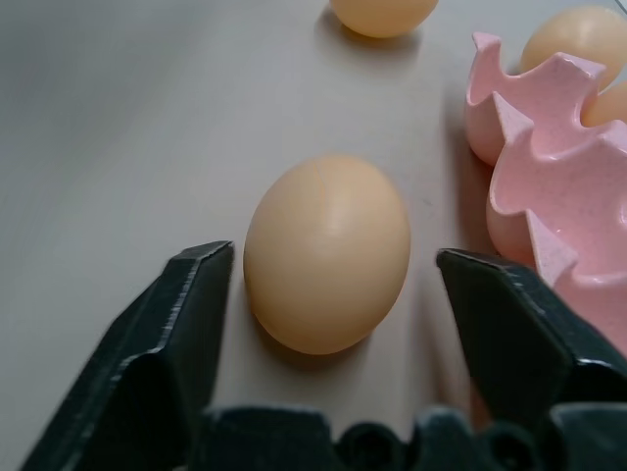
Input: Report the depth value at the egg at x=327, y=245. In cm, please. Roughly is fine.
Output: 8 centimeters
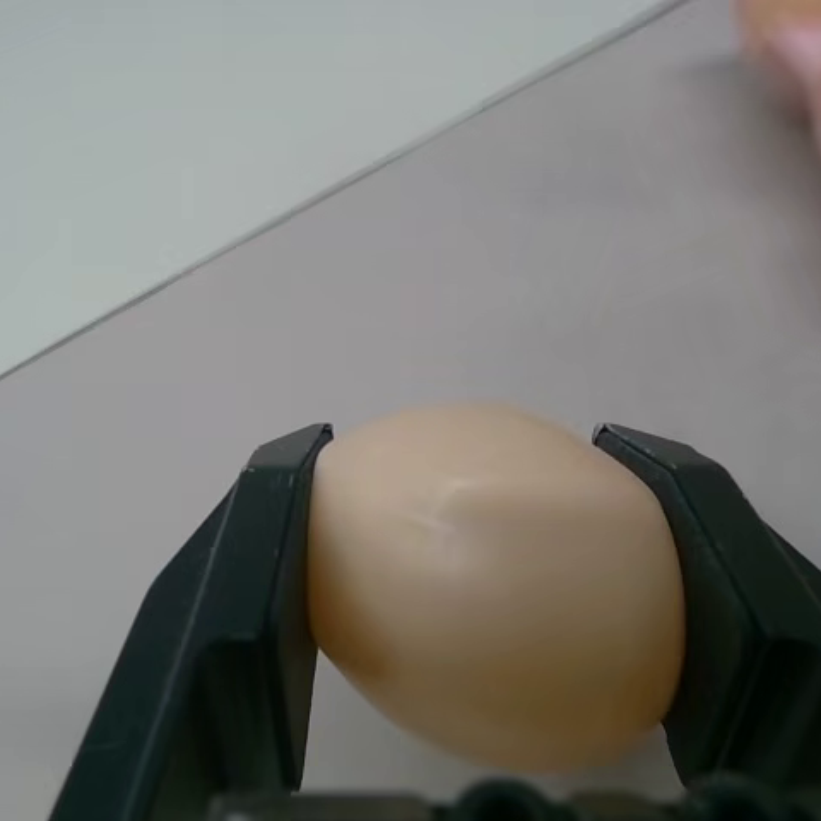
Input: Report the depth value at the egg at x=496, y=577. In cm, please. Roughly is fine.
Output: 7 centimeters
